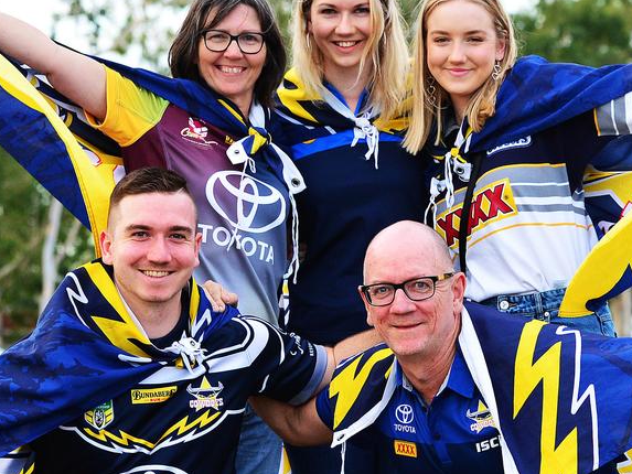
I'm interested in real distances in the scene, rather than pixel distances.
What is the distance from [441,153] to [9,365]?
152cm

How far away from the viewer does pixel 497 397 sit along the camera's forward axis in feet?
13.0

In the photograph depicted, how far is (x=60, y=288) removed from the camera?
4032 mm

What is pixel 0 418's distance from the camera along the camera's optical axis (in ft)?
12.7

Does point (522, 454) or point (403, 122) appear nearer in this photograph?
point (522, 454)

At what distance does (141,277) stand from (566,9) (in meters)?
27.5

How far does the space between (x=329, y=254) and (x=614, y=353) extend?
39.7 inches

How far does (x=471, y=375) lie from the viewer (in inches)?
159

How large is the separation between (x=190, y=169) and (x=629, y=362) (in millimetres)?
1504

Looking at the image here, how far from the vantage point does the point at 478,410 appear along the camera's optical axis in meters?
4.02

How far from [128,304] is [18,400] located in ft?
1.30

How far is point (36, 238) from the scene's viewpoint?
154 feet

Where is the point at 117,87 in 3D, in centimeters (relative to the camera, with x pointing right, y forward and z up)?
(-61, 458, 46)

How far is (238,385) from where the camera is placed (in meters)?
4.12

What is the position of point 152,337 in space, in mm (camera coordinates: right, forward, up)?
(-446, 4025, -276)

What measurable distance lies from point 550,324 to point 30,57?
178 cm

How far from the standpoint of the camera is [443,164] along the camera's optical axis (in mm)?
4567

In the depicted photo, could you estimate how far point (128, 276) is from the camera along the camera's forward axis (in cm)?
402

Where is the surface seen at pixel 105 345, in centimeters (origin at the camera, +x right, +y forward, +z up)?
(-57, 397, -29)
